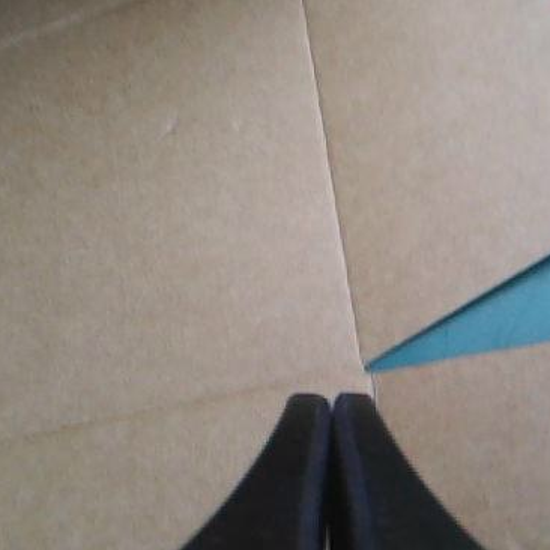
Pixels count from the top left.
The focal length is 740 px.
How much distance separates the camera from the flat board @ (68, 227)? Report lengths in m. It's roughly 0.319 m from the lens.
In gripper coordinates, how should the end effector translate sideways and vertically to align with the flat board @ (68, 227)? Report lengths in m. Go 0.111 m left and 0.030 m down.
